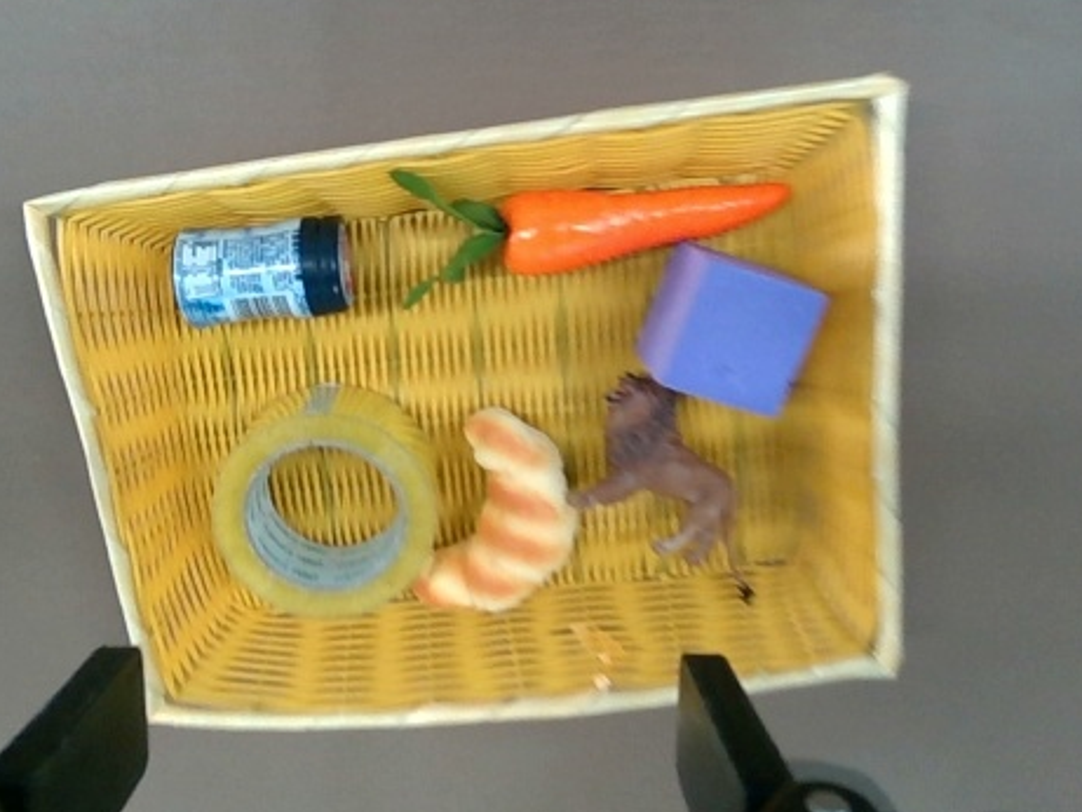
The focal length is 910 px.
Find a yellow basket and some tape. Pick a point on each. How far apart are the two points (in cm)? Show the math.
Yellow basket: pixel (170, 393), depth ≈ 48.2 cm
Tape: pixel (303, 576), depth ≈ 46.6 cm
Offset across the image ≈ 11.9 cm
Depth offset = 48.2 − 46.6 = 1.6 cm
Total distance = √(offset across the image² + depth offset²) = √(11.9² + 1.6²) = 12.0 cm
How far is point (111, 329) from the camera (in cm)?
44.3
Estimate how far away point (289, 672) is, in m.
0.492
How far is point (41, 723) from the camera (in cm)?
12.3
